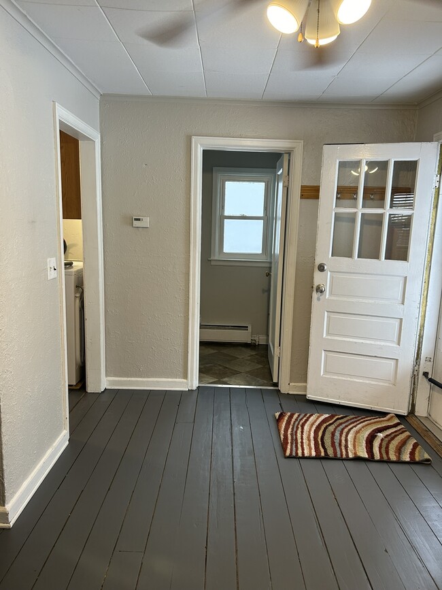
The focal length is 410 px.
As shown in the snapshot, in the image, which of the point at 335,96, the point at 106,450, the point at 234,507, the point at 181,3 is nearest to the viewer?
the point at 181,3

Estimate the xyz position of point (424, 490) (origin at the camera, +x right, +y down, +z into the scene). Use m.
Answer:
(1.11, 1.07, 2.22)

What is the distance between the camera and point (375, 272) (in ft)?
9.84

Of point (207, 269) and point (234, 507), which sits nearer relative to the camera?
point (234, 507)

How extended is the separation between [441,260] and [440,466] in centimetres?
138

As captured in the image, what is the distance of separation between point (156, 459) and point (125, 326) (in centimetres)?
126

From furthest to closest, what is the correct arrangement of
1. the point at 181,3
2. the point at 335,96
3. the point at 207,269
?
the point at 207,269 → the point at 335,96 → the point at 181,3

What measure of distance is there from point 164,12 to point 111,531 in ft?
7.71

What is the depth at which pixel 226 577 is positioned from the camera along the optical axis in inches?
64.1

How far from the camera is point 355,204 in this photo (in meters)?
3.02

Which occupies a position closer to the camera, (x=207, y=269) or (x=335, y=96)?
(x=335, y=96)

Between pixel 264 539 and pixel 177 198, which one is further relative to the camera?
pixel 177 198

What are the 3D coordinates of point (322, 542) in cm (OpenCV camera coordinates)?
(46, 112, 183)

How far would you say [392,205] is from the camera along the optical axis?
2.93m

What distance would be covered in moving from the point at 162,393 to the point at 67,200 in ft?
5.93

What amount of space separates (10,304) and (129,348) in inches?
64.5

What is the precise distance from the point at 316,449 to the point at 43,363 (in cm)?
172

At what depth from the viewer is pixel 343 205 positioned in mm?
3043

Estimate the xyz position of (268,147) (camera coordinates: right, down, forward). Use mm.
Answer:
(376, -1158, 3189)

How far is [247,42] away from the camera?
2.11 metres

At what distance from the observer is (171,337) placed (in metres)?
3.40

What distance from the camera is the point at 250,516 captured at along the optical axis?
6.49 feet

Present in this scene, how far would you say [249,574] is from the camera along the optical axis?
1650 millimetres
